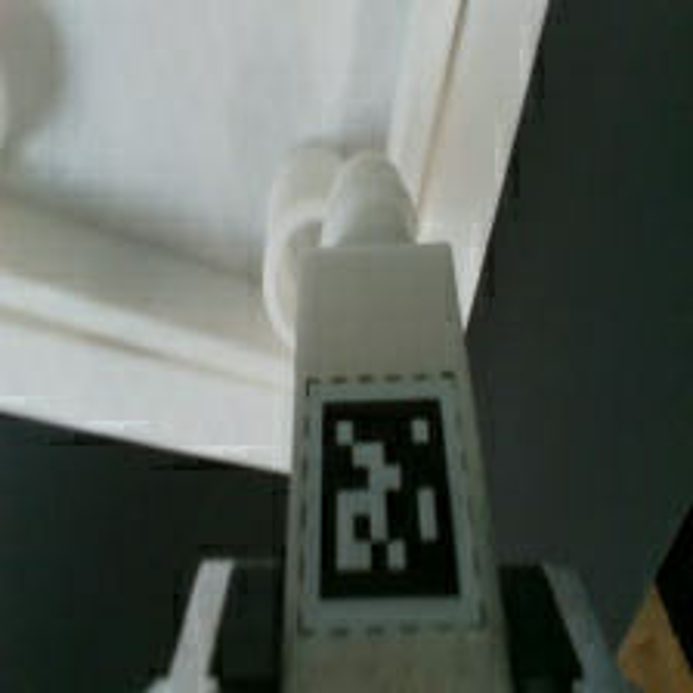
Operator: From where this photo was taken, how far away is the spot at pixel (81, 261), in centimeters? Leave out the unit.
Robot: 15.7
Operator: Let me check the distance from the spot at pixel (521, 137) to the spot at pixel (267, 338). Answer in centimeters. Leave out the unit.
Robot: 9.5
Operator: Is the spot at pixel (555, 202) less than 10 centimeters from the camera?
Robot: no
